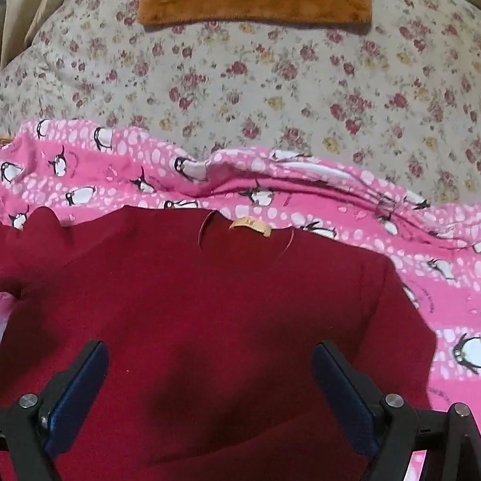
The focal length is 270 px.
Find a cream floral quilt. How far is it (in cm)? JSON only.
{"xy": [291, 80], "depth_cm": 32.1}
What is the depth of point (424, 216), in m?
0.286
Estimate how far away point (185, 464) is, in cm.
13.3
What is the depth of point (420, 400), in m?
0.129
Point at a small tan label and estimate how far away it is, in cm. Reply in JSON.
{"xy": [250, 224], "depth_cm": 31.3}
